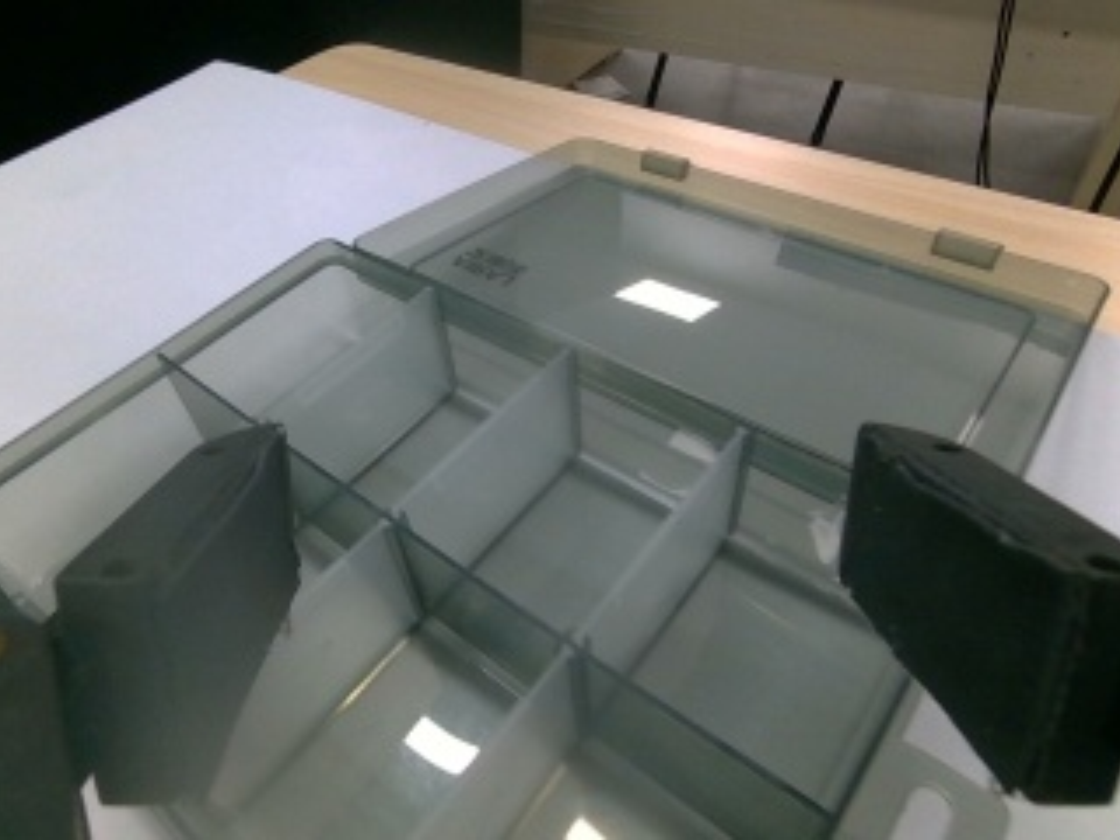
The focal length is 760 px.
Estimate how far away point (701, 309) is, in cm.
25.6
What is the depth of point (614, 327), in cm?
25.5
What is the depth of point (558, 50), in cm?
187.7
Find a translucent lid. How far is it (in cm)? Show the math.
Location: (831, 320)
Opposite edges: (407, 217), (1057, 388)
Span in the image = √((1057 - 407)² + (388 - 217)²) = 672 px
Real span ≈ 20.6 cm
Depth = focal length × real span / span in the image = 760 × 20.6 / 672 = 23.3 cm
